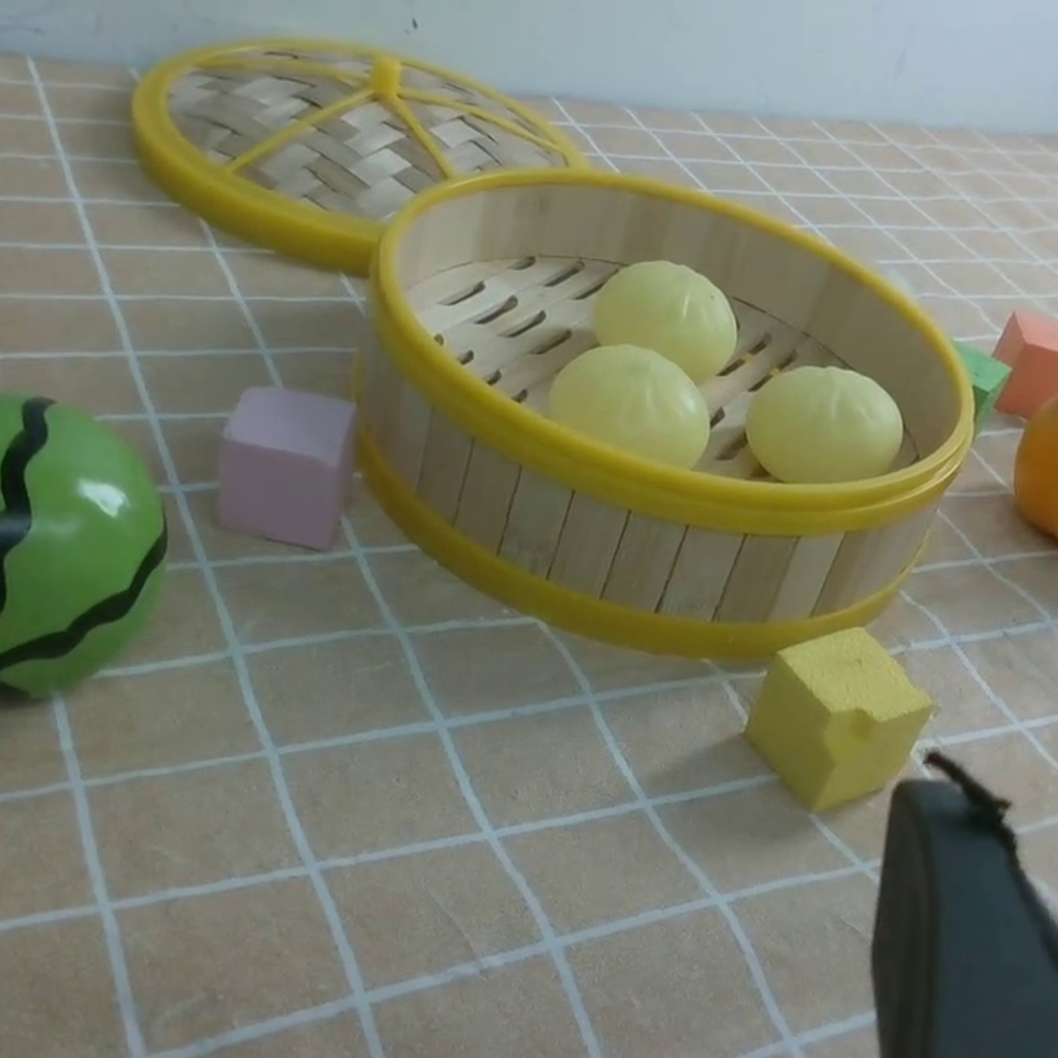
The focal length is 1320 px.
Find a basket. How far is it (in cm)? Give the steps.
Location: (701, 563)
Edges: (373, 324), (935, 511)
Size in the image = √((935 - 373)² + (511 - 324)²) = 592 px
Physical size ≈ 19.4 cm
Distance from the camera = focal length × physical size / size in the image = 1320 × 19.4 / 592 = 43.3 cm
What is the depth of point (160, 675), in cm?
37.1
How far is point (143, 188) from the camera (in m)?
0.581
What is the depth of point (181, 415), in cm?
46.4
